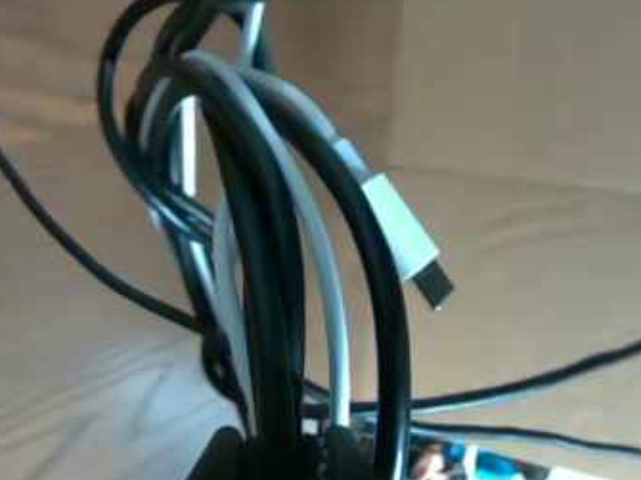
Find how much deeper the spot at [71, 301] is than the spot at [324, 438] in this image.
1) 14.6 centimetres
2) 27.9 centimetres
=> 2)
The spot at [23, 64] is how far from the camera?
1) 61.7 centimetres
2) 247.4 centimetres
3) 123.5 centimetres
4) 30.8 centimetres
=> 4)
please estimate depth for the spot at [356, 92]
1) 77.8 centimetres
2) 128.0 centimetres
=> 1)
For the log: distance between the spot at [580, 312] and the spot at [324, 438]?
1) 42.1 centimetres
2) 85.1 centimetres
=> 2)
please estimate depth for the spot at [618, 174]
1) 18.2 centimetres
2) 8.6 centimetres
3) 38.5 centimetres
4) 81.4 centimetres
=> 4)
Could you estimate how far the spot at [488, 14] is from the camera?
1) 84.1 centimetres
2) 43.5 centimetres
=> 1)
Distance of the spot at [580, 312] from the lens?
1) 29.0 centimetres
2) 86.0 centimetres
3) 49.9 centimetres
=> 2)
